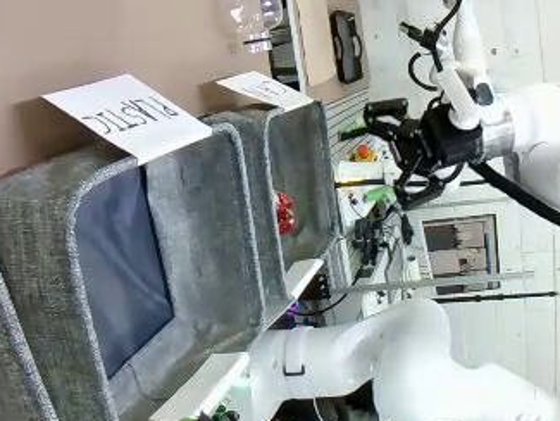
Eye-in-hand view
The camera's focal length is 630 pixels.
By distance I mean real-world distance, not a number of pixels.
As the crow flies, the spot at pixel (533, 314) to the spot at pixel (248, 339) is 396.0cm.
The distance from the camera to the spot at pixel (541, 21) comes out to 339.9cm.
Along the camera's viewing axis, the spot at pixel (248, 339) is 62.9cm out.
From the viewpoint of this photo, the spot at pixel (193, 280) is 65.3cm away.
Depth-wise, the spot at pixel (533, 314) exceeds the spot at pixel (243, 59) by 318.9cm.
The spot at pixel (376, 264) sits 242.8cm from the camera.
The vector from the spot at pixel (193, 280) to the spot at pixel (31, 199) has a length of 29.8cm.
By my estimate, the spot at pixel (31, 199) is 37.4cm from the camera.
